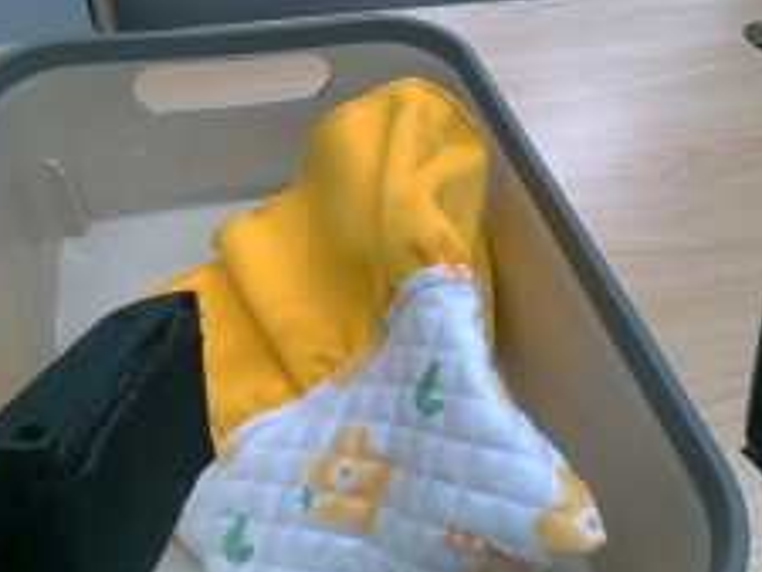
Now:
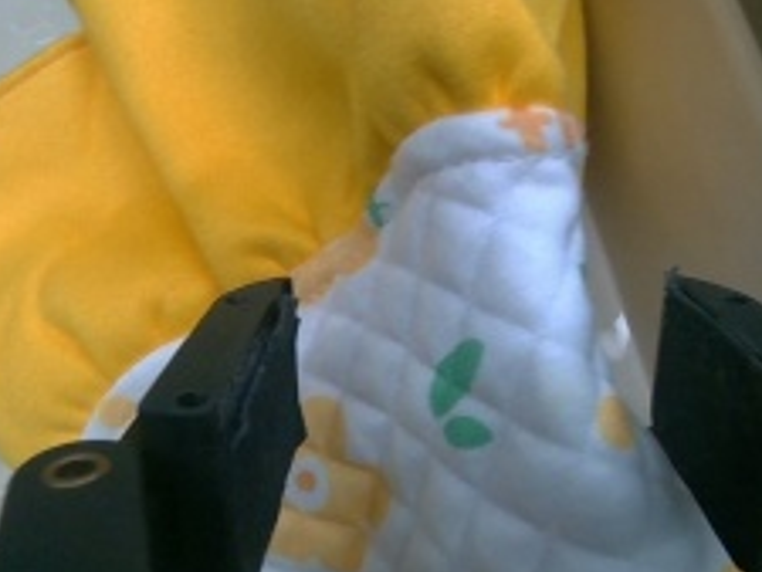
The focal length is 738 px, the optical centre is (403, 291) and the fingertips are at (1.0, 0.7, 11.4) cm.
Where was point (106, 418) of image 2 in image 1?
[221, 459]
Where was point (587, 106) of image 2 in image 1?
[495, 308]
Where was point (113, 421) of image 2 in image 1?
[225, 460]
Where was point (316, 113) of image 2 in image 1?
[351, 289]
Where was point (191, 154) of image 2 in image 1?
[280, 314]
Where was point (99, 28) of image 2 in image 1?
[230, 256]
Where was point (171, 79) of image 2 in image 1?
[270, 278]
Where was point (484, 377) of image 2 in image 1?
[440, 377]
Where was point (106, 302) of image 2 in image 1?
[227, 395]
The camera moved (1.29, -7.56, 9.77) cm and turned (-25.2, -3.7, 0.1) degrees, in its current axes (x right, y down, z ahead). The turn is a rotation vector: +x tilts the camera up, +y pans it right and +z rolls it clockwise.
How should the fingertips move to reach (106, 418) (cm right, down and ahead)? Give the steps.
In image 1: (221, 459)
Lens distortion: small
Corrected for the turn = (221, 459) rotated by (25.2, 3.7, -0.1) degrees = (272, 129)
Parallax in y = 129 − 418 = -289 px
Pixels from centre = 129 − 291 = -162 px
Depth = (focal length × move down − pixels from centre × move ahead) ÷ parallax = (738 × (-7.56) − (-162) × 9.77) ÷ (-289) = (-5579.28 − (-1582.74)) ÷ (-289) = -3996.54 ÷ (-289) = 13.8 cm
Right of the camera = (x − centre x) × depth ÷ focal length = (106 − 403) × 13.8 ÷ 738 = -5.6 cm
Down from the camera = (y − centre y) × depth ÷ focal length = (418 − 291) × 13.8 ÷ 738 = 2.4 cm
Offset = (right, down, depth) − fingertips = (-5.6, 2.4, 13.8) − (1.0, 0.7, 11.4) = (-6.6, 1.7, 2.4) cm
If I closed now, would that point be between the fingertips? no
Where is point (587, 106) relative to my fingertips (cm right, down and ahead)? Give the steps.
In image 1: (495, 308)
Lens distortion: small
Corrected for the turn = (495, 308) rotated by (25.2, 3.7, -0.1) degrees = (555, -38)
Parallax in y = -38 − 106 = -144 px
Pixels from centre = -38 − 291 = -329 px
Depth = (focal length × move down − pixels from centre × move ahead) ÷ parallax = (738 × (-7.56) − (-329) × 9.77) ÷ (-144) = (-5579.28 − (-3214.33)) ÷ (-144) = -2364.95 ÷ (-144) = 16.4 cm
Right of the camera = (x − centre x) × depth ÷ focal length = (587 − 403) × 16.4 ÷ 738 = 4.1 cm
Down from the camera = (y − centre y) × depth ÷ focal length = (106 − 291) × 16.4 ÷ 738 = -4.1 cm
Offset = (right, down, depth) − fingertips = (4.1, -4.1, 16.4) − (1.0, 0.7, 11.4) = (3.1, -4.8, 5.0) cm
If I closed now, would that point be between the fingertips? no
